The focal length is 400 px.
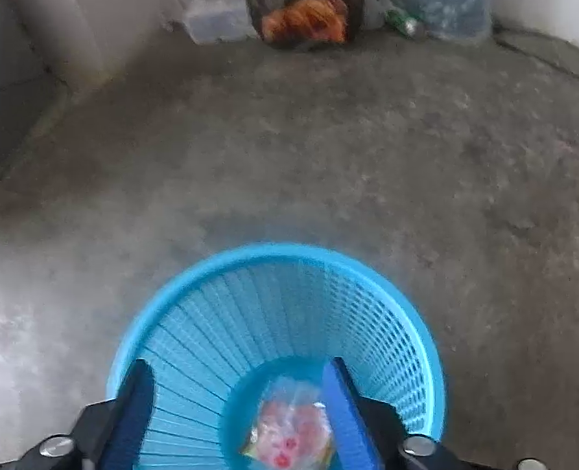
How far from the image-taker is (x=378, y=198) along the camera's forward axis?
61.9 cm

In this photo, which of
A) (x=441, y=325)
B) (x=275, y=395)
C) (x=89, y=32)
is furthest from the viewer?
(x=89, y=32)

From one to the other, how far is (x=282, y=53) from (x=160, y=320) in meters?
0.778

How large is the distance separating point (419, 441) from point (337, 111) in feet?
2.398

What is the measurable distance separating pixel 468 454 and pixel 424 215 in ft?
1.151

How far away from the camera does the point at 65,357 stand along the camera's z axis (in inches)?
20.38

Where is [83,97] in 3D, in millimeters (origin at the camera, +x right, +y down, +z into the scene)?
(-534, -383, 922)

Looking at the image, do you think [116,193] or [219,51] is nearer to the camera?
[116,193]

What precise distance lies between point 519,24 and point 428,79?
0.528 m

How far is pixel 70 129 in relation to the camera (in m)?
0.845

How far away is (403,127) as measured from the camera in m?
0.706

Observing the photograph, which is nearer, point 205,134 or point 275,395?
point 275,395

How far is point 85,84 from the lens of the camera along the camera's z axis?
0.962 metres

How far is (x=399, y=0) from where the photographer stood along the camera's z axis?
91.5 cm

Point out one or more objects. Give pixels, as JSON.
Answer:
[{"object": "blue mesh plastic basket", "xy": [414, 330]}, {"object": "clear red-printed plastic wrapper", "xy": [290, 438]}]

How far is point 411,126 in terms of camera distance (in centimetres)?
70.8

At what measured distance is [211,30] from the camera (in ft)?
3.100

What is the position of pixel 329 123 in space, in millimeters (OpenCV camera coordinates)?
(78, -209, 729)
